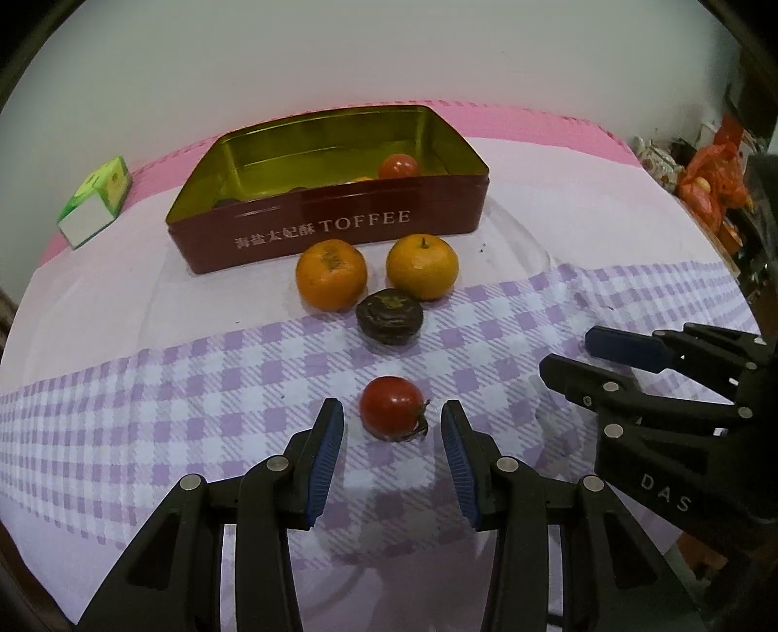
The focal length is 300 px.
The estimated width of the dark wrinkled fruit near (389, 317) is 3.2 centimetres.
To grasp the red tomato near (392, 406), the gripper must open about 3.0 centimetres.
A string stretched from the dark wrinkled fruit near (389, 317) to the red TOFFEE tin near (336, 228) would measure 8.6 centimetres.
